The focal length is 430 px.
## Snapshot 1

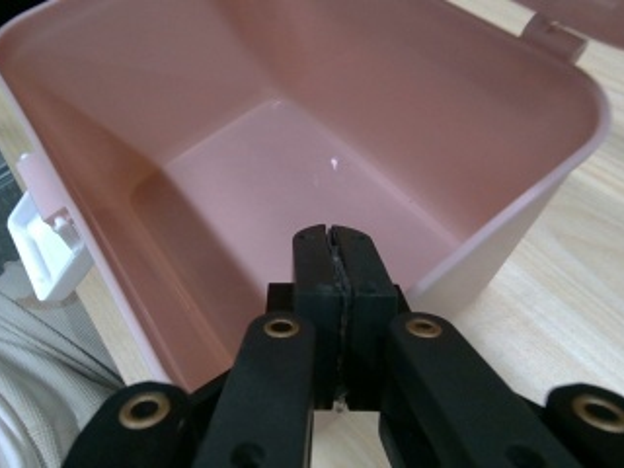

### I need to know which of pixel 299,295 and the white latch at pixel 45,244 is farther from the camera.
The white latch at pixel 45,244

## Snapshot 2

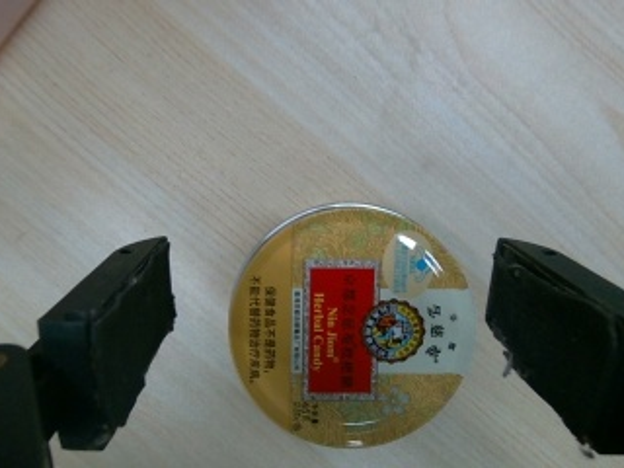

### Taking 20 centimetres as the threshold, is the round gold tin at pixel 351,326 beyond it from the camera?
No

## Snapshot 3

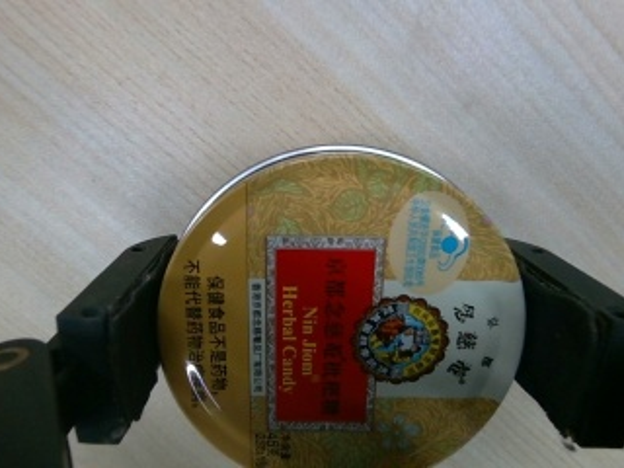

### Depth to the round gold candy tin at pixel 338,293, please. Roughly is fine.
7 centimetres

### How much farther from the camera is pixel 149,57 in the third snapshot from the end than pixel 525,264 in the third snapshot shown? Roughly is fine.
16 centimetres

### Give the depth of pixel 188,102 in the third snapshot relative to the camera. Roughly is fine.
10 centimetres

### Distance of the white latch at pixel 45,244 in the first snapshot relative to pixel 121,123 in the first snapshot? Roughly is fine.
13 centimetres

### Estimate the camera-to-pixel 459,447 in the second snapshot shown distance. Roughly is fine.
15 centimetres

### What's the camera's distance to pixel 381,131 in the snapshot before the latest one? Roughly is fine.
14 centimetres

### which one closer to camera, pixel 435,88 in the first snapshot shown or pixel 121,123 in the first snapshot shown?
Pixel 435,88 in the first snapshot shown

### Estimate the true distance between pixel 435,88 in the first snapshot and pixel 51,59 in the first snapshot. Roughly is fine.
19 centimetres

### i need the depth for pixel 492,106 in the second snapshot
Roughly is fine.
14 centimetres

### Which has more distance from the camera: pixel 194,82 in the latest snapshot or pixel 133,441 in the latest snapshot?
Pixel 133,441 in the latest snapshot

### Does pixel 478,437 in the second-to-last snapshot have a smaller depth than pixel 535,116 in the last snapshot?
No

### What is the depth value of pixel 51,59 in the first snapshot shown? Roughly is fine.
21 centimetres

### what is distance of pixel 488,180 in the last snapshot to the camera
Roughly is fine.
11 centimetres

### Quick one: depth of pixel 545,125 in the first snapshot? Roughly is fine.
16 centimetres

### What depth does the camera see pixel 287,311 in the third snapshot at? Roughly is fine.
7 centimetres

